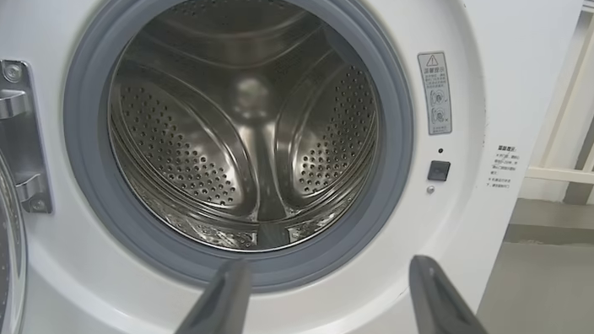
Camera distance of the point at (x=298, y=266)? 458 millimetres
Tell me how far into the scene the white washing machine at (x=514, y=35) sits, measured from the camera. 375 millimetres
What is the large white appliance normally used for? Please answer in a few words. Washing laundry
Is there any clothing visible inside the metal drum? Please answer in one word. No
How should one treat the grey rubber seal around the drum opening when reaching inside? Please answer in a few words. Gently, without pulling or tearing it
